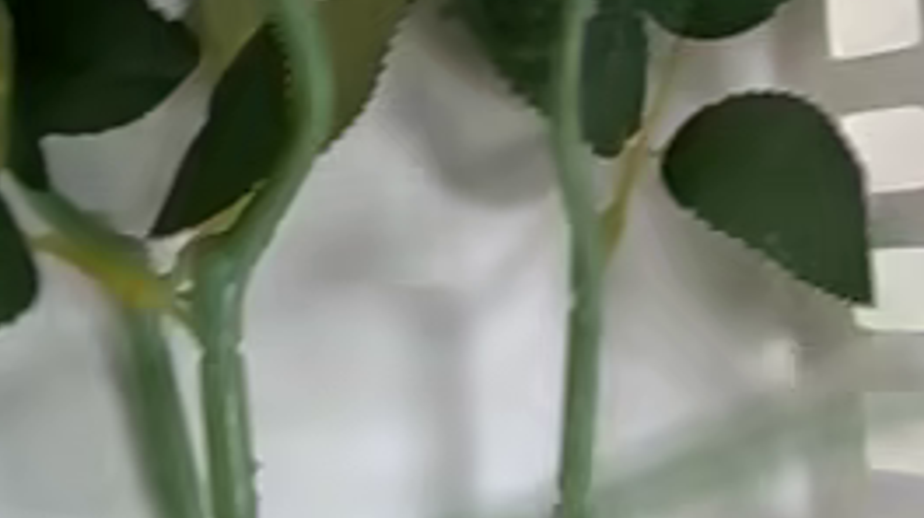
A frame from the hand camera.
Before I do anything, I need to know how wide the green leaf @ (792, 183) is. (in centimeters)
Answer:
3.6
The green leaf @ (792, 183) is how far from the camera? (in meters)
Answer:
0.229
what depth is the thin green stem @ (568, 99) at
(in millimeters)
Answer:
203
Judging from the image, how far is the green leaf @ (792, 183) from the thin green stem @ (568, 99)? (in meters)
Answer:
0.049
